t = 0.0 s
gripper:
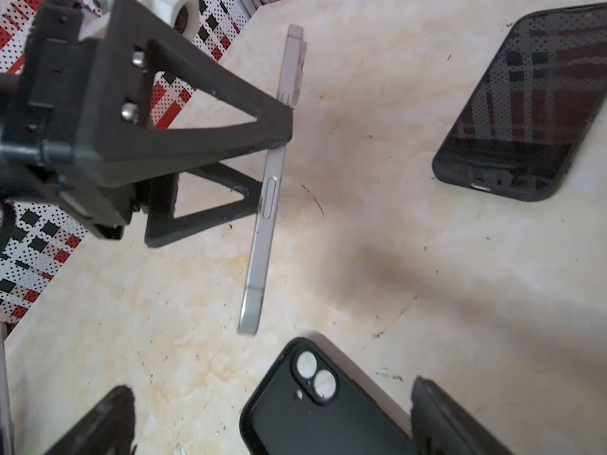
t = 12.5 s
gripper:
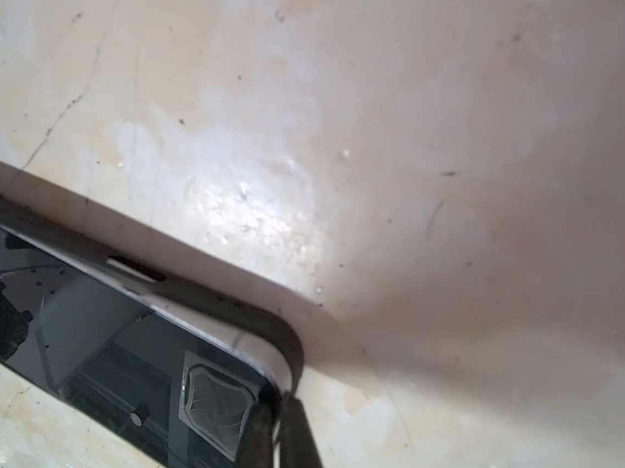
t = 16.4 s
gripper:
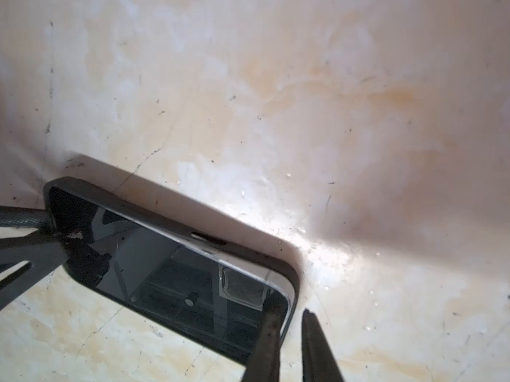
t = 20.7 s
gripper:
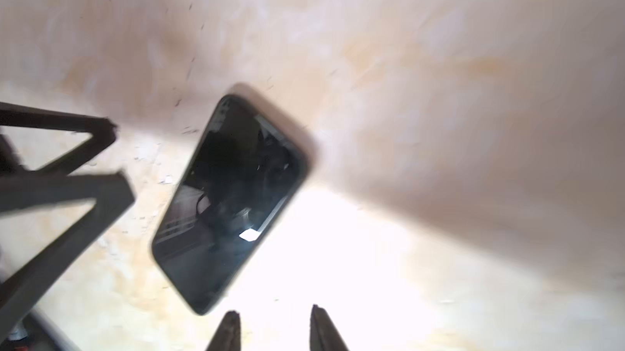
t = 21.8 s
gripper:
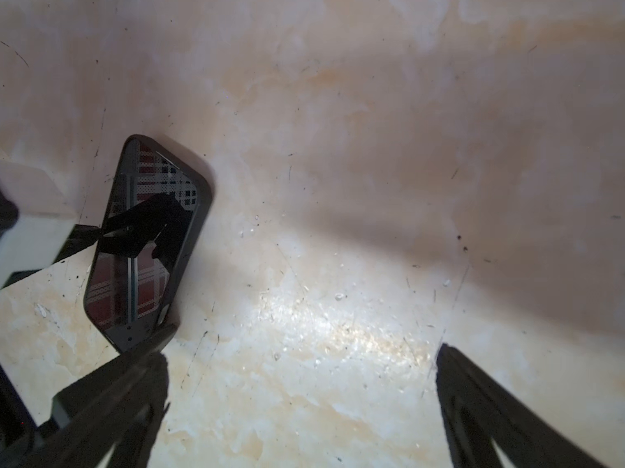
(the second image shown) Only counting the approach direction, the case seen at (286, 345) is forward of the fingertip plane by 0.010 m.
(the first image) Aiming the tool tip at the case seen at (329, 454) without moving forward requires 0.035 m right and 0.107 m down.
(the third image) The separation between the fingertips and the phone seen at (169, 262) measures 0.086 m.
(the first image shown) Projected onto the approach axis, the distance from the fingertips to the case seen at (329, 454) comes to 0.049 m.
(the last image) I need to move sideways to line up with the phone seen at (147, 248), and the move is 0.106 m left.
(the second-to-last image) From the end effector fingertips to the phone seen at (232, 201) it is 0.099 m.
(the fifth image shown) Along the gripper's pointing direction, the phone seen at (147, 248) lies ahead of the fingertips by 0.103 m.
